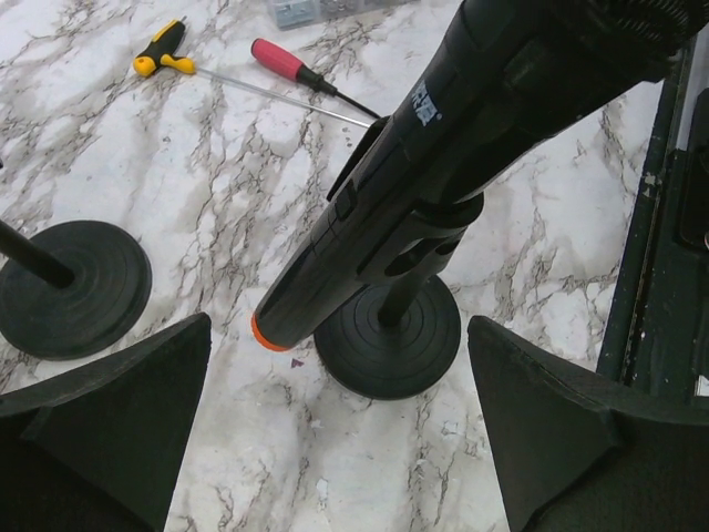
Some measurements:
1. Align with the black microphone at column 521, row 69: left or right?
Right
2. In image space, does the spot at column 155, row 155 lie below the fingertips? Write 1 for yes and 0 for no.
0
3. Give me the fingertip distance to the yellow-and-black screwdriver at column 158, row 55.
Around 409 mm
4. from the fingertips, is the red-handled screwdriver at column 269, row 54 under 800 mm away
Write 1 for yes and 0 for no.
1
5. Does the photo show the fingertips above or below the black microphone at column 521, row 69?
Below
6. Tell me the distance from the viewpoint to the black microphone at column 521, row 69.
Around 92 mm
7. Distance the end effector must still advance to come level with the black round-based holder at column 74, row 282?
Around 118 mm
